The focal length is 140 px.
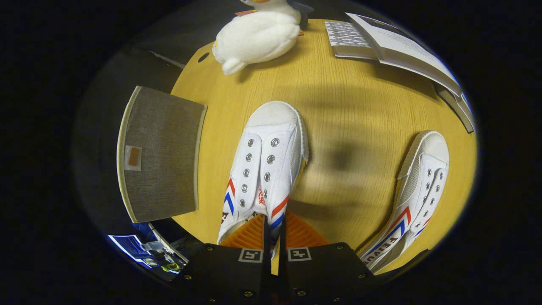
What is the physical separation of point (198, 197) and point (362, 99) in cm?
34.5

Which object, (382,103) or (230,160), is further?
(230,160)

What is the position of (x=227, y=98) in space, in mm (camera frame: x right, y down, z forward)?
(-88, -123, 217)

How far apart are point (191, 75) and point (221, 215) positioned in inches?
17.13

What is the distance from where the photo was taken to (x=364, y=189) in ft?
0.461

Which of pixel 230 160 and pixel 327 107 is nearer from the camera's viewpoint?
pixel 327 107

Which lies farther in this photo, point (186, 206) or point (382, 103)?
point (186, 206)

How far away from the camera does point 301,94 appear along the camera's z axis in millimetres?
169

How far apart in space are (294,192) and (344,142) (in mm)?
95

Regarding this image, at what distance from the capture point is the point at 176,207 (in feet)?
0.723

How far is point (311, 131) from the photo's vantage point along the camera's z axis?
0.543ft

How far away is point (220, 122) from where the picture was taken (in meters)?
0.221

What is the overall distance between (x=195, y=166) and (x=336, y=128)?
262mm

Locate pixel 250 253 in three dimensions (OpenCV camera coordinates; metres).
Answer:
(-0.015, 0.064, 0.062)

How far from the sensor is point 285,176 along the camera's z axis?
12.0 centimetres

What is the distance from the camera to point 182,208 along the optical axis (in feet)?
0.773

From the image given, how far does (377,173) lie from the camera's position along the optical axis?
13.5 cm

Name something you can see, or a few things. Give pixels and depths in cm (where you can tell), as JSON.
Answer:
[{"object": "white plush duck", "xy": [258, 36]}, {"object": "wooden table", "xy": [338, 97], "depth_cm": 15.1}, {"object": "grey fabric storage box", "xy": [163, 152], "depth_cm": 19.2}, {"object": "white canvas shoe", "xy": [266, 161]}]
